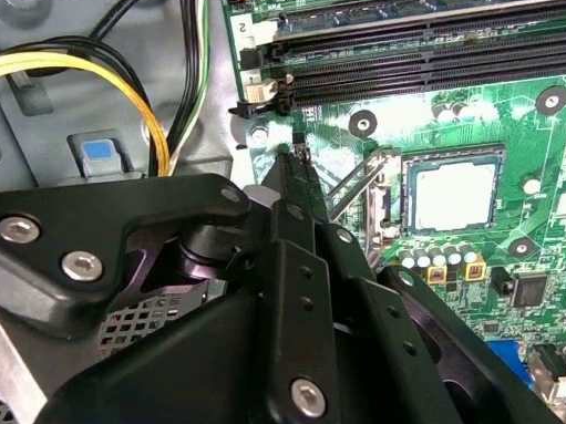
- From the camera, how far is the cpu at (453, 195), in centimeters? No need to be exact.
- The cpu at (453, 195) appears at a camera distance of 20 cm.
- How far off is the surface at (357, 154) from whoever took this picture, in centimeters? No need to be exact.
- The surface at (357, 154) has a depth from the camera of 19 cm.
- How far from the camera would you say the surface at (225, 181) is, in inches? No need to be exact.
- The estimated depth of the surface at (225, 181) from the camera is 5 in.
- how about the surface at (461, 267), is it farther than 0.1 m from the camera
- yes
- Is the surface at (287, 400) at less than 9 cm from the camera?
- yes
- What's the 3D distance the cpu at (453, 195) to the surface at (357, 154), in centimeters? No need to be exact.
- The actual distance between the cpu at (453, 195) and the surface at (357, 154) is close to 5 cm.
